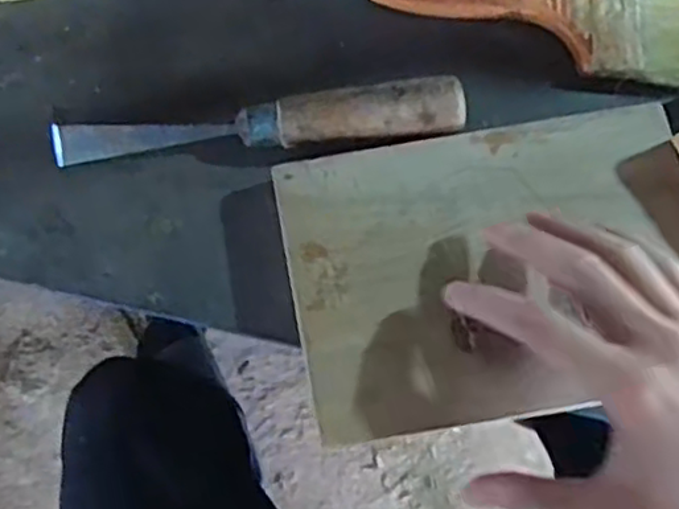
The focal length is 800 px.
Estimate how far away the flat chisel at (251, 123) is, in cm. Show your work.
Endpoints: (52, 145), (467, 102)
Physical span ≈ 22.8 cm
Span in pixels = √((467 - 52)² + (145 - 102)²) = 417 px
Distance = focal length × physical span / span in pixels = 800 × 22.8 / 417 = 43.7 cm
